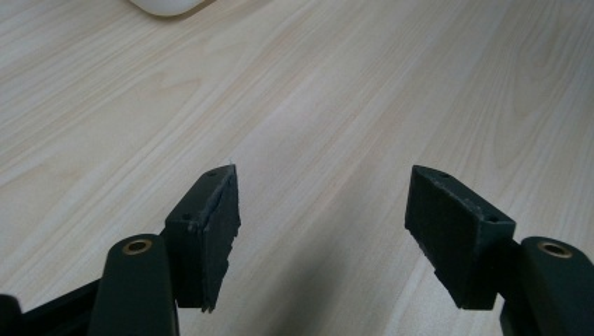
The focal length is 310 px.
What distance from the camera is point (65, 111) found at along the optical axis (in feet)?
0.542

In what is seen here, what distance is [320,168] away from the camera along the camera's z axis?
158mm

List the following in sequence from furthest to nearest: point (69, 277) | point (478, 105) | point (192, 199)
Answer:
point (478, 105) > point (69, 277) > point (192, 199)

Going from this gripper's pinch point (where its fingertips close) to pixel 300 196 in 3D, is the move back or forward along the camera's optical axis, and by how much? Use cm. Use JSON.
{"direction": "forward", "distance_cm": 3.7}

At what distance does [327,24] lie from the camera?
211 millimetres

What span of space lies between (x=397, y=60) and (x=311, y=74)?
5.9cm

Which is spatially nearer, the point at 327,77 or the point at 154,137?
the point at 154,137

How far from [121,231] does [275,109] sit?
0.099 metres

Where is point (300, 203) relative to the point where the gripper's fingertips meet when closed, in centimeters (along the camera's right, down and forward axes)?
(-0.8, 1.0, 3.5)

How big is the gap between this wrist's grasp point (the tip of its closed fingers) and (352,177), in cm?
4.7

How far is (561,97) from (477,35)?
0.068m

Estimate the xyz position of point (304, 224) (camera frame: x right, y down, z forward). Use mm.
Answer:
(4, 27, 144)

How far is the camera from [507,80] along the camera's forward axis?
19.7 centimetres

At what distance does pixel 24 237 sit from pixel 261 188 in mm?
106

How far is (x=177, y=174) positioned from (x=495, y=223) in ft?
0.441

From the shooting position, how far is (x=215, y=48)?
0.194 metres

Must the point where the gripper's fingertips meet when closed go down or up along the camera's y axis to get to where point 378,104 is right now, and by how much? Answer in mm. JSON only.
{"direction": "up", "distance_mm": 46}

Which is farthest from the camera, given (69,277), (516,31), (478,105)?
(516,31)

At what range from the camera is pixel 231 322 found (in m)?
0.123

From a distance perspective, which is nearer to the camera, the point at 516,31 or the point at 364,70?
the point at 364,70

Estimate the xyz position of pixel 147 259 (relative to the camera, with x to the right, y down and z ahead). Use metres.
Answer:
(-0.031, 0.019, 0.062)

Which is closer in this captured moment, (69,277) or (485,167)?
(69,277)

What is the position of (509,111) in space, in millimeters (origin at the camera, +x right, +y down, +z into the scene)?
(129, -35, 184)

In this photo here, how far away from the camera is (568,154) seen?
17.1 cm

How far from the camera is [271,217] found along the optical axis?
144 mm

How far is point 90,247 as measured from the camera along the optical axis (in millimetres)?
133

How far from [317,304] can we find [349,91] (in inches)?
4.73
